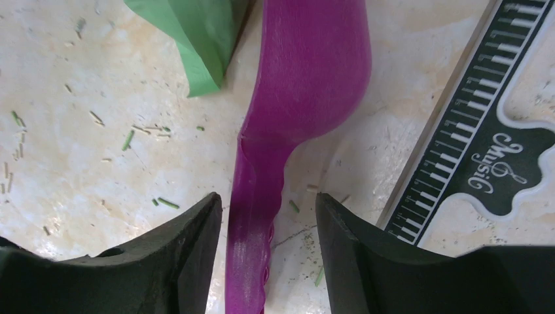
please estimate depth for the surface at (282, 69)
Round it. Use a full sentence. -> The surface at (282, 69) is at a depth of 4 inches.
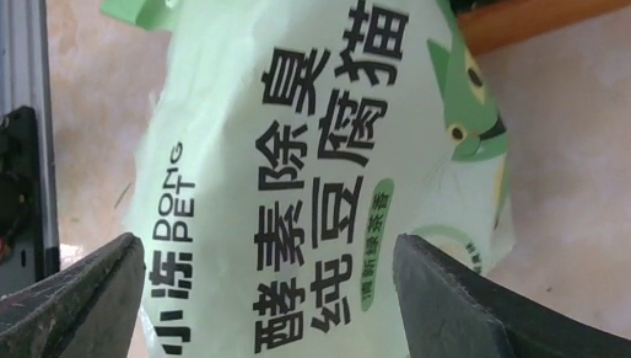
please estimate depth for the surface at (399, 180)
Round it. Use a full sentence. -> The surface at (399, 180) is at a depth of 8 inches.
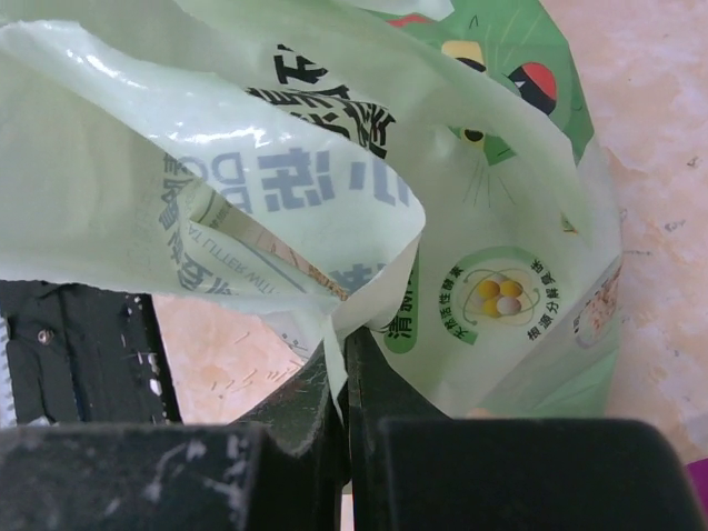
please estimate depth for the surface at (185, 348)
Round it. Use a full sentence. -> The surface at (185, 348) is at a depth of 13 inches.
